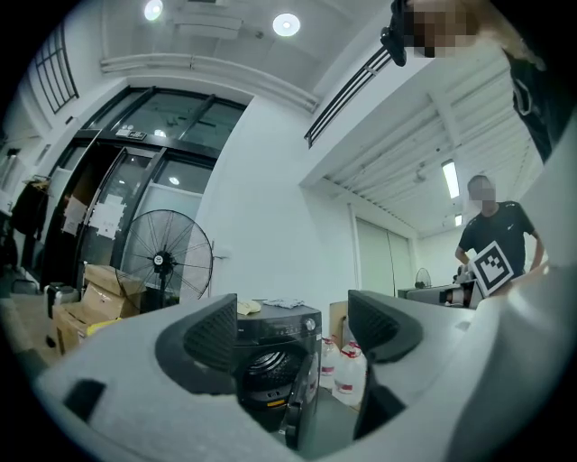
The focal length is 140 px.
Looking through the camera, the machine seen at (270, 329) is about 58 cm away.
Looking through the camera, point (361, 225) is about 275 cm away.
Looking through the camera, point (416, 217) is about 311 cm away.
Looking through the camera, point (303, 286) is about 156 cm away.
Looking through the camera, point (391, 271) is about 295 cm away.
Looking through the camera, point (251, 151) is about 175 cm away.
